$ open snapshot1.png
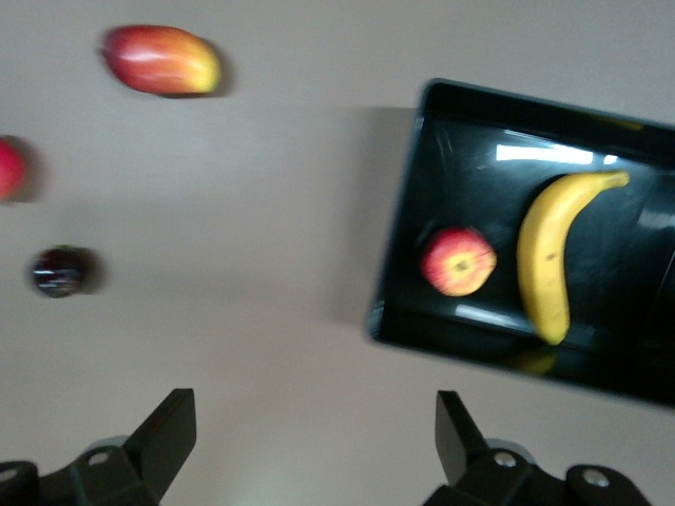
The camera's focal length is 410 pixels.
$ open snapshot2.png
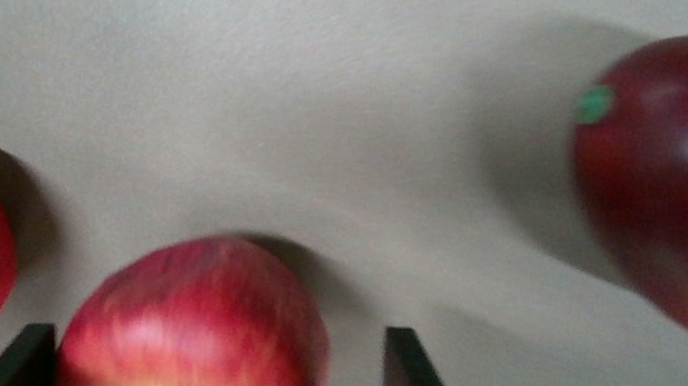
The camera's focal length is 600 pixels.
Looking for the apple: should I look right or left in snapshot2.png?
left
